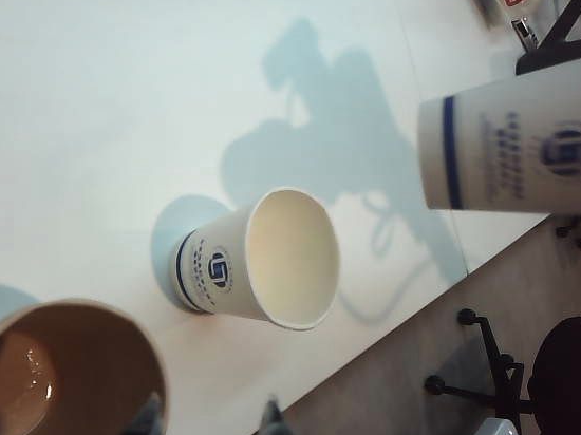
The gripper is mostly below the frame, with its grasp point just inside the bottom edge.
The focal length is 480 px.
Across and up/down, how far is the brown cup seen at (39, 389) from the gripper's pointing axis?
left by 9.9 centimetres; down by 10.4 centimetres
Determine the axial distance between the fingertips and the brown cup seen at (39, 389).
10.2 centimetres
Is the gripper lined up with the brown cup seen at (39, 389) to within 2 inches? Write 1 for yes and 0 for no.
0
